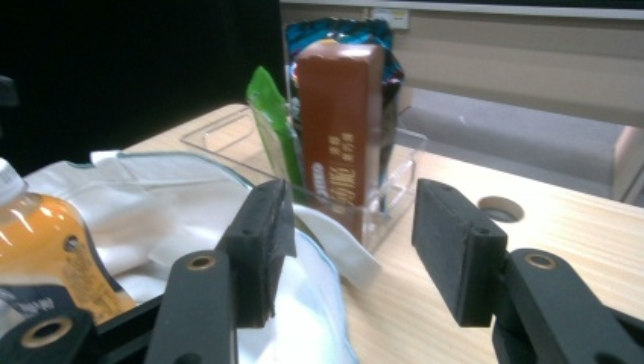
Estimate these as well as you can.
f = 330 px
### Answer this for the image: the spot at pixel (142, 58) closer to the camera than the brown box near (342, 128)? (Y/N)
N

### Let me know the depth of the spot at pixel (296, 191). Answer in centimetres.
29.9 centimetres

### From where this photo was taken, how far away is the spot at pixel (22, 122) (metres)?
0.998 metres

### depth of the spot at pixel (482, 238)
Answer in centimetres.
7.0 centimetres

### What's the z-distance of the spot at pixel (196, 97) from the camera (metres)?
1.462 metres

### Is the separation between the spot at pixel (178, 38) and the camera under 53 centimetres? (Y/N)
N

